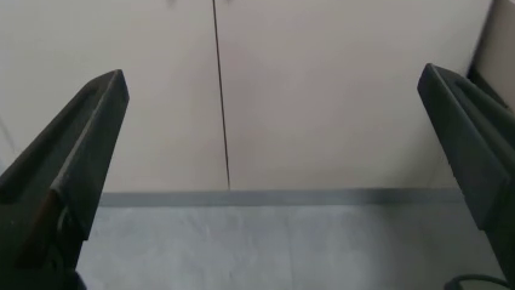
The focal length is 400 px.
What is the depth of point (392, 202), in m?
0.932
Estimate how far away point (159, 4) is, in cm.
58.0
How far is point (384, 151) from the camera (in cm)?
77.8
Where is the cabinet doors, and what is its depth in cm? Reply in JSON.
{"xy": [343, 22], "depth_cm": 60.7}
